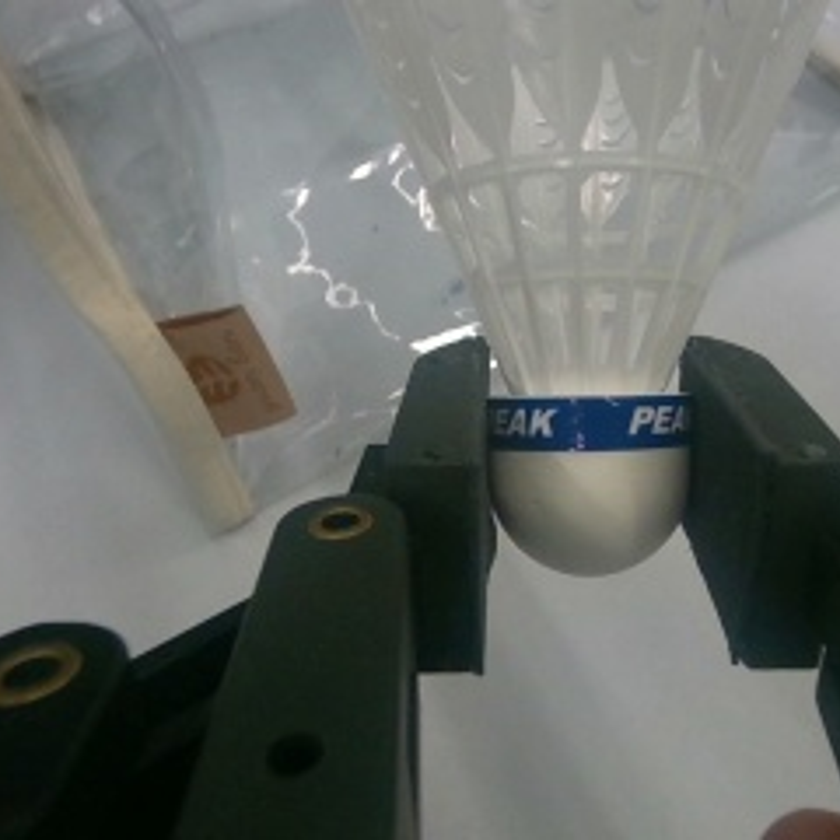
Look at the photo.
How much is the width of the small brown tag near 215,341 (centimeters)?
approx. 1.7 centimeters

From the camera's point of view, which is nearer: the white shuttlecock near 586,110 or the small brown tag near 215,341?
the white shuttlecock

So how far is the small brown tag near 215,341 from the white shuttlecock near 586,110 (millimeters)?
approx. 100 millimeters

